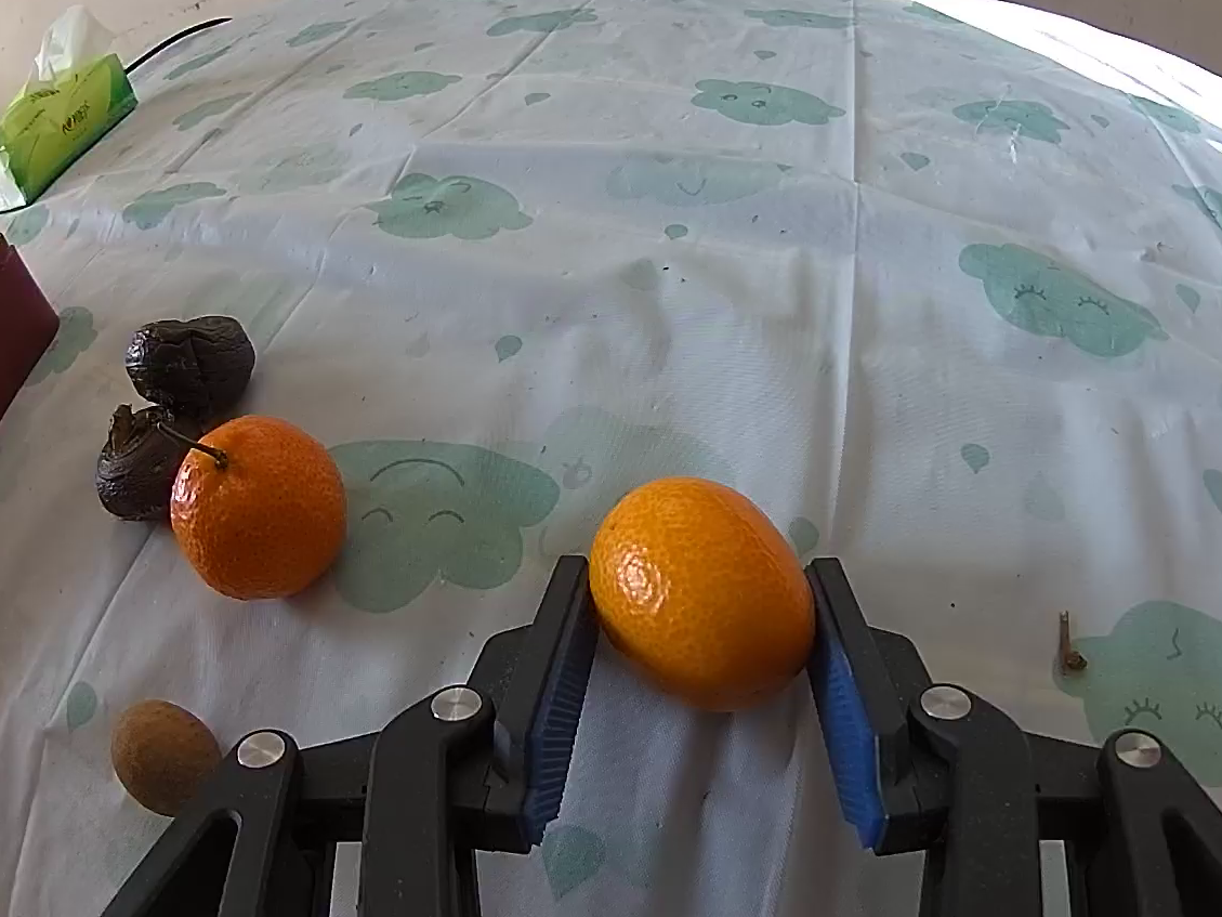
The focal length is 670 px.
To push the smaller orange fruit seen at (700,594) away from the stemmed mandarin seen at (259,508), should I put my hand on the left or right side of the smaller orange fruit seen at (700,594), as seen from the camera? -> left
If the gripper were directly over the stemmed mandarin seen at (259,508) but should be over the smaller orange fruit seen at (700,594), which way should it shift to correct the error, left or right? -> right
